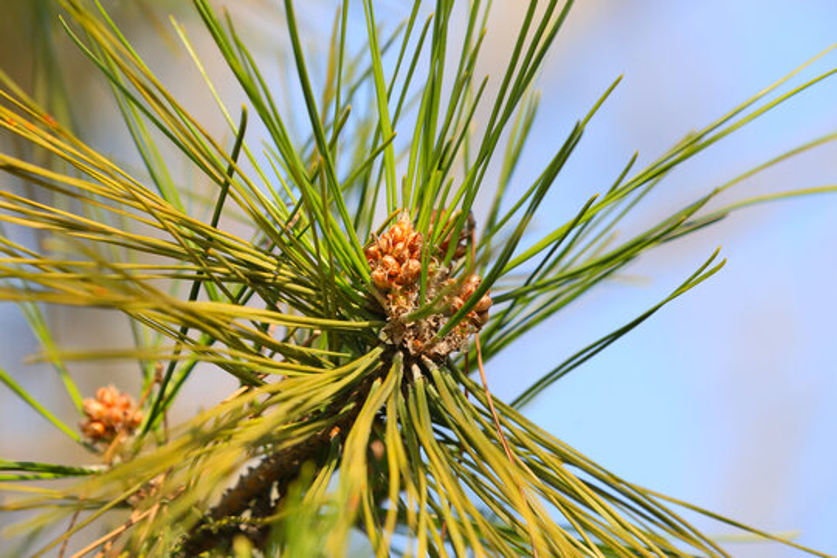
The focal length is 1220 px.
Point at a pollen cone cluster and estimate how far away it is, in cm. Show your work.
Position in the image: (439, 289)
Endpoints: (388, 230), (456, 351)
Span in the image = sqrt((456 - 388)^2 + (351 - 230)^2) = 139 px
Real span ≈ 3.3 cm
Depth = focal length * real span / span in the image = 1220 * 3.3 / 139 = 29.0 cm
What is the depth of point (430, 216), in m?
0.296
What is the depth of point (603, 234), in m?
0.350
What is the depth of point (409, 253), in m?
0.290
